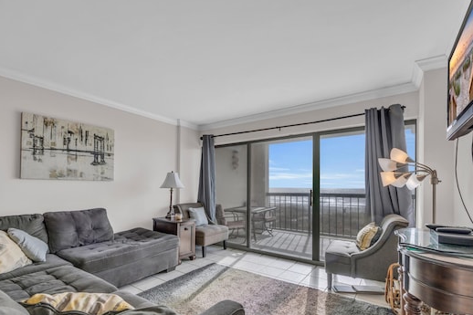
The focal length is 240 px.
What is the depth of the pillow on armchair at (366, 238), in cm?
273.6
